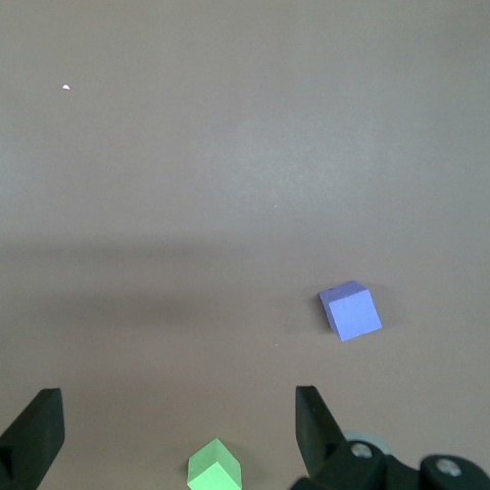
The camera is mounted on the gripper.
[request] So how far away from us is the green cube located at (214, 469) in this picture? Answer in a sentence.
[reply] Relative to the camera, the green cube located at (214, 469) sits at a depth of 57.6 centimeters.
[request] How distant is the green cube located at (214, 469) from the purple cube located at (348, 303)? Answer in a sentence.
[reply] The vector from the purple cube located at (348, 303) to the green cube located at (214, 469) has a length of 31.0 centimeters.
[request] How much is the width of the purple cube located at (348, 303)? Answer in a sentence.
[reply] A grasp on the purple cube located at (348, 303) requires a jaw opening of about 6.5 centimeters.
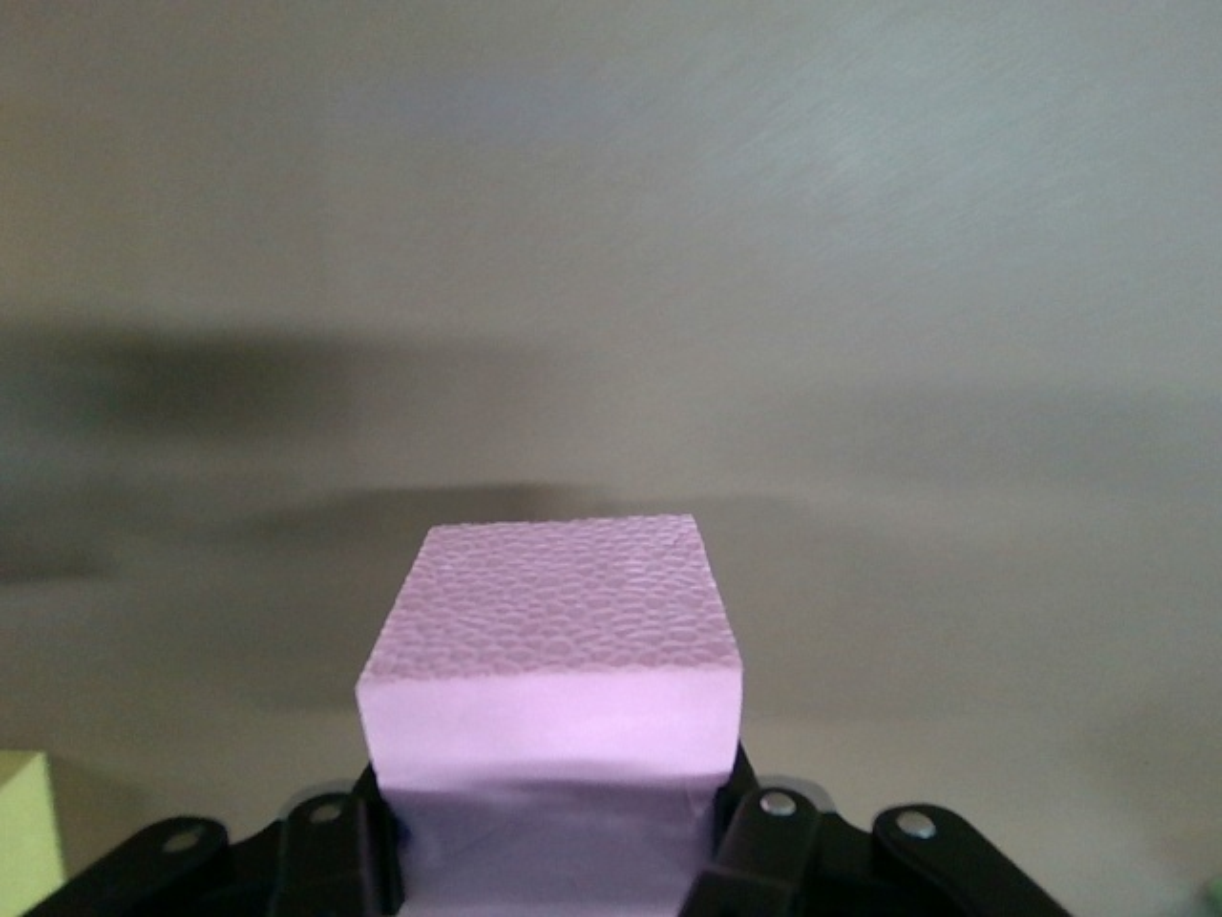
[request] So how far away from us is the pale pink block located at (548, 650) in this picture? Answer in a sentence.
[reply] Relative to the camera, the pale pink block located at (548, 650) sits at a depth of 11.8 centimeters.
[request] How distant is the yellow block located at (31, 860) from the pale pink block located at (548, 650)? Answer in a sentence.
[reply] The vector from the pale pink block located at (548, 650) to the yellow block located at (31, 860) has a length of 23.9 centimeters.
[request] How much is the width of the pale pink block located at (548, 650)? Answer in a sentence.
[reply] A grasp on the pale pink block located at (548, 650) requires a jaw opening of about 5.8 centimeters.
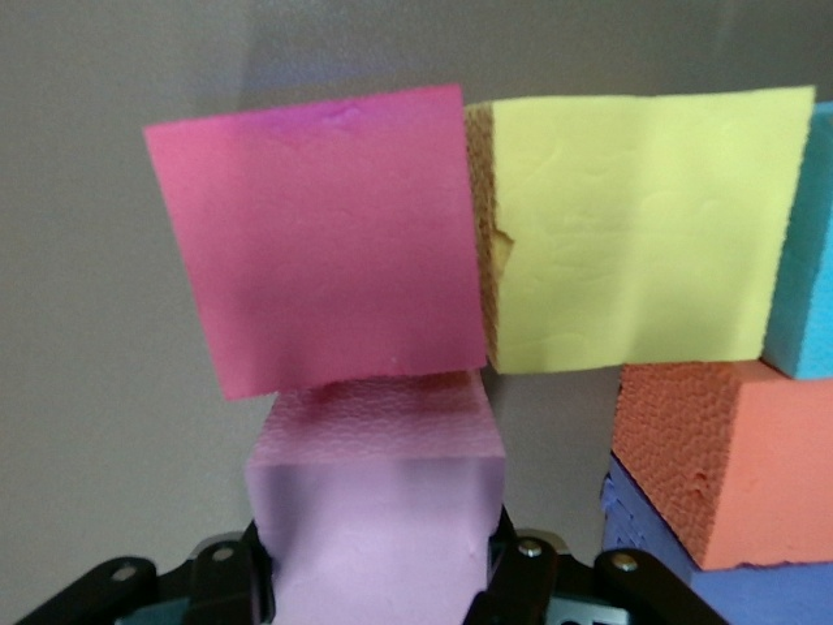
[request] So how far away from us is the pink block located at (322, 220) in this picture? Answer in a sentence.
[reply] Relative to the camera, the pink block located at (322, 220) sits at a depth of 9.7 centimeters.
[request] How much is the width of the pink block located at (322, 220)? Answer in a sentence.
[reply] A grasp on the pink block located at (322, 220) requires a jaw opening of about 5.7 centimeters.
